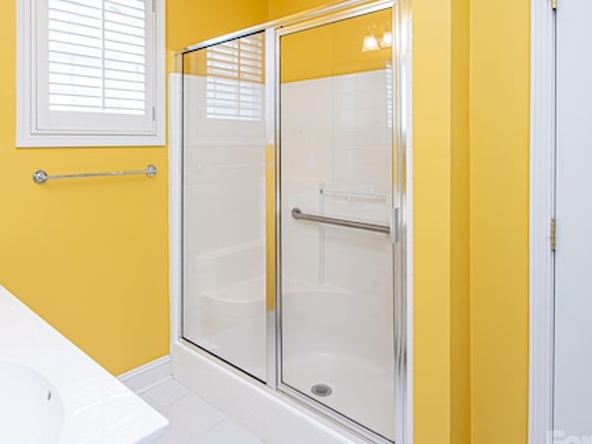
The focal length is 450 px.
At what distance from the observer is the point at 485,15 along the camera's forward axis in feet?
4.91

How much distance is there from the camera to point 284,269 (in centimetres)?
225

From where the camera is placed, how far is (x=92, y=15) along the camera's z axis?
1.97 metres

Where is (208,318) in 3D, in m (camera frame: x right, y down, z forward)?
(-0.49, 0.53, 2.43)

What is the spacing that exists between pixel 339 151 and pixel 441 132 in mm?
828

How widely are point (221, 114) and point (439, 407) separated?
1.70 metres

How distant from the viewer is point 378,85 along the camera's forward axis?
1.96 meters

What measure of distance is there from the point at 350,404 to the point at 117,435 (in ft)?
4.40

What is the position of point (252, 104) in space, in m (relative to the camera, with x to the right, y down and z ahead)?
(-0.22, -0.59, 2.21)

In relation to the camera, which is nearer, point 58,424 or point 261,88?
point 58,424

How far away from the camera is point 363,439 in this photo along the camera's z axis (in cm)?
169

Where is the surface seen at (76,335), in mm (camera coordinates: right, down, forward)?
(-1075, 552, 2075)

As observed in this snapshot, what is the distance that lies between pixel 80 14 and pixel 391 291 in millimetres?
1906

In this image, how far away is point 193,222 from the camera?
2.45 m

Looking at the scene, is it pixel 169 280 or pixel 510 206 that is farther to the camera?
pixel 169 280

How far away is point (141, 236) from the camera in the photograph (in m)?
2.31

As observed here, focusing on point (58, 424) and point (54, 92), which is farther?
point (54, 92)

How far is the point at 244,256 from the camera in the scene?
2445 mm

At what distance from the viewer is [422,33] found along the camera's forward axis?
1420 millimetres

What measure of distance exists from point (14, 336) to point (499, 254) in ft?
4.80

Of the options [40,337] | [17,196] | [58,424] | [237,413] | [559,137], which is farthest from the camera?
[237,413]

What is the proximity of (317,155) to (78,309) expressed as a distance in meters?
1.40

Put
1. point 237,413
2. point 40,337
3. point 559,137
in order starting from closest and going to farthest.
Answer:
point 40,337
point 559,137
point 237,413
